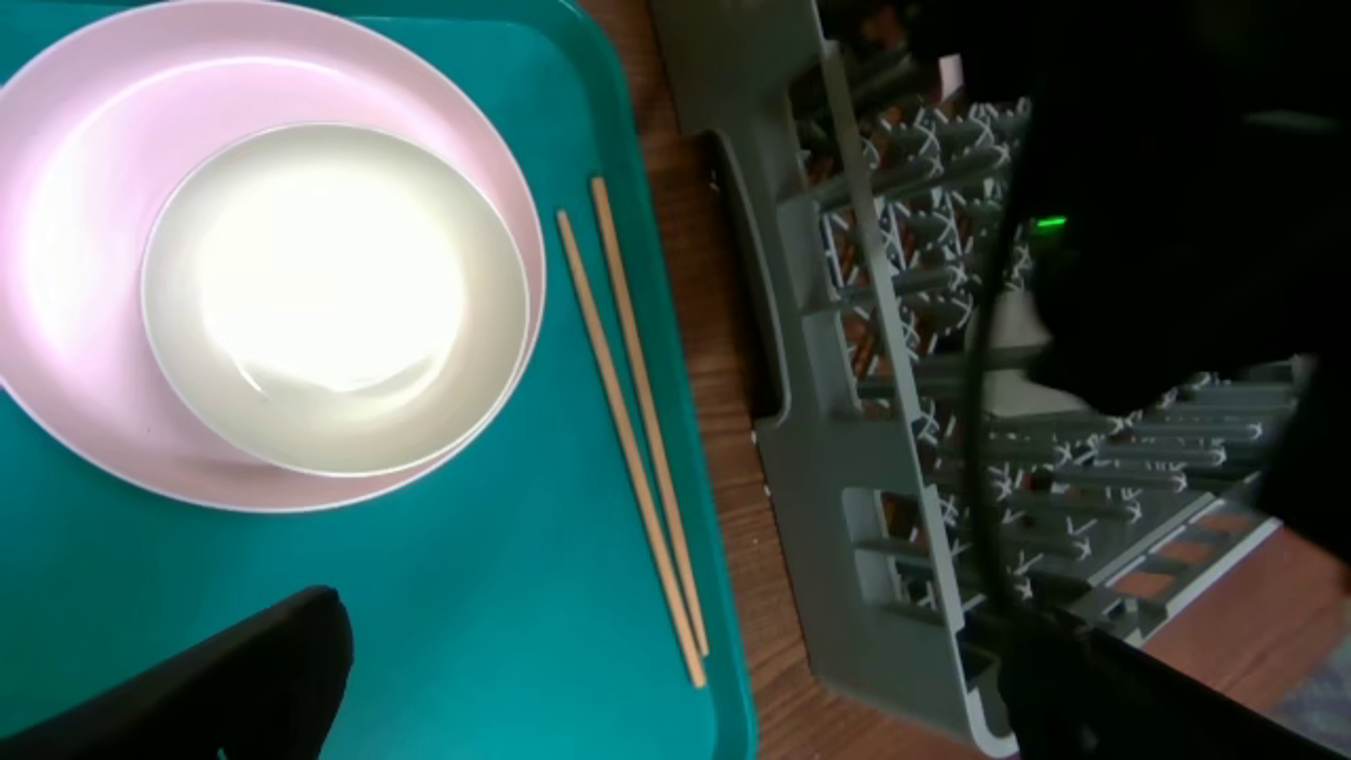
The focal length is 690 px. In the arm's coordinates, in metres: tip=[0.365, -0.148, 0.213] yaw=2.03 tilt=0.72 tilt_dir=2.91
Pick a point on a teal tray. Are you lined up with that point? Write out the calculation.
Teal tray: pixel (490, 573)
Going straight down, the gripper lands at: (419, 494)
Gap right in the picture: about 0.031 m
Gap up in the picture: about -0.034 m
Picture right, in the arm's axes = (cos(yaw), sin(yaw)) = (cos(2.03), sin(2.03)) = (-0.443, 0.896)
Picture up, in the arm's axes = (-sin(yaw), cos(yaw)) = (-0.896, -0.443)
Move = gap right * picture right + gap up * picture up = 0.031 * (-0.443, 0.896) + (-0.034) * (-0.896, -0.443) = (0.017, 0.043) m
New position = tip + move = (0.365, -0.148) + (0.017, 0.043) = (0.382, -0.105) m
Distance to move = sqrt(0.017^2 + 0.043^2) = 0.046 m
Lined up (within 0.02 m)? 0.046 >= 0.02, so no
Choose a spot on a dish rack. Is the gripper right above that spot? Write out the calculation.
Dish rack: pixel (866, 178)
Going straight down, the gripper lands at: (419, 494)
Gap right in the picture: about 0.151 m
Gap up in the picture: about 0.130 m
Picture right, in the arm's axes = (cos(yaw), sin(yaw)) = (cos(2.03), sin(2.03)) = (-0.443, 0.896)
Picture up, in the arm's axes = (-sin(yaw), cos(yaw)) = (-0.896, -0.443)
Move = gap right * picture right + gap up * picture up = 0.151 * (-0.443, 0.896) + 0.130 * (-0.896, -0.443) = (-0.183, 0.078) m
New position = tip + move = (0.365, -0.148) + (-0.183, 0.078) = (0.182, -0.070) m
Distance to move = sqrt((-0.183)^2 + 0.078^2) = 0.199 m
Lined up (within 0.02 m)? 0.199 >= 0.02, so no
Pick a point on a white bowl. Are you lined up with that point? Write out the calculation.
White bowl: pixel (334, 302)
Going straight down, the gripper lands at: (419, 494)
Gap right in the picture: about -0.035 m
Gap up in the picture: about 0.075 m
Picture right, in the arm's axes = (cos(yaw), sin(yaw)) = (cos(2.03), sin(2.03)) = (-0.443, 0.896)
Picture up, in the arm's axes = (-sin(yaw), cos(yaw)) = (-0.896, -0.443)
Move = gap right * picture right + gap up * picture up = -0.035 * (-0.443, 0.896) + 0.075 * (-0.896, -0.443) = (-0.052, -0.065) m
New position = tip + move = (0.365, -0.148) + (-0.052, -0.065) = (0.313, -0.213) m
Distance to move = sqrt((-0.052)^2 + (-0.065)^2) = 0.083 m
Lined up (within 0.02 m)? 0.083 >= 0.02, so no
